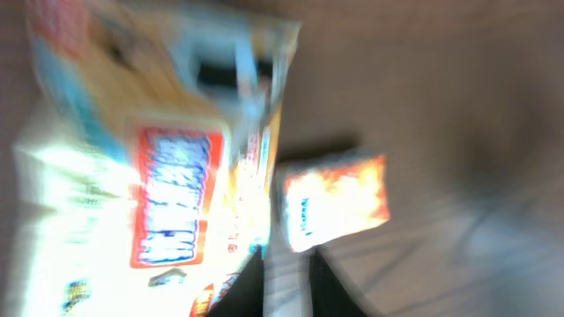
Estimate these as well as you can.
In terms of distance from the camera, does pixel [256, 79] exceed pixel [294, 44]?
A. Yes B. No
B
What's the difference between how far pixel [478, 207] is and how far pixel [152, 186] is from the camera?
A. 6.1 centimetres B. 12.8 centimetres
B
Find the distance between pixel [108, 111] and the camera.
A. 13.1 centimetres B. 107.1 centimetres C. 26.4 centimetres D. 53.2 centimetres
A
